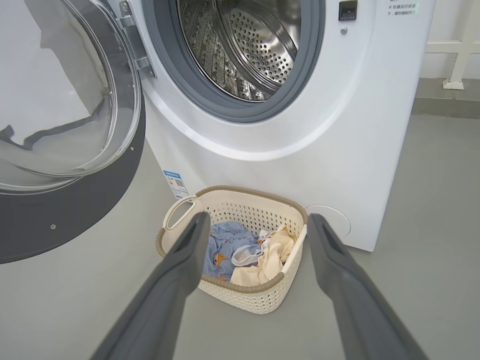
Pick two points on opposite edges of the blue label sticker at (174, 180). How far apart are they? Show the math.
Actual size: about 9.0 cm
Endpoints: (170, 171), (183, 197)
Size in the image = sqrt((183 - 170)^2 + (197 - 171)^2) = 29 px
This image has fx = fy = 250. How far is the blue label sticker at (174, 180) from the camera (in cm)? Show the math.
Distance = focal length * actual size / size in the image = 250 * 9.0 / 29 = 77.6 cm
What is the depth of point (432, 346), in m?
0.386
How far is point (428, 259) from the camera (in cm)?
50.2
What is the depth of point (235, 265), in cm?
50.8
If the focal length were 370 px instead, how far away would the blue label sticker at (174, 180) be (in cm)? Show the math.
Distance = focal length * actual size / size in the image = 370 * 9.0 / 29 = 114.8 cm
